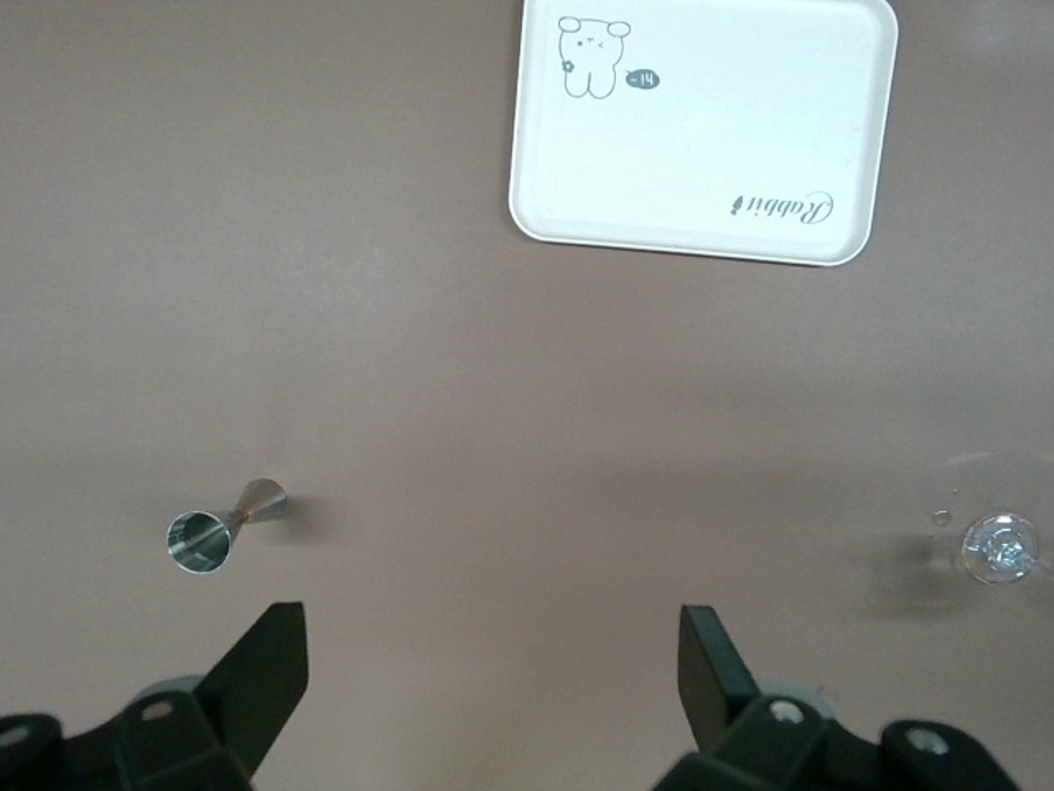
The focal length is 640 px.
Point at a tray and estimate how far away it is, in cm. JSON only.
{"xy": [704, 127], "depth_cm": 53.3}
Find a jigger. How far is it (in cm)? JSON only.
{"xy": [203, 536], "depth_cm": 47.7}
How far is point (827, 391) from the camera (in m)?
0.564
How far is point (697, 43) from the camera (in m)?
0.525
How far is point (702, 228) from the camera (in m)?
0.543
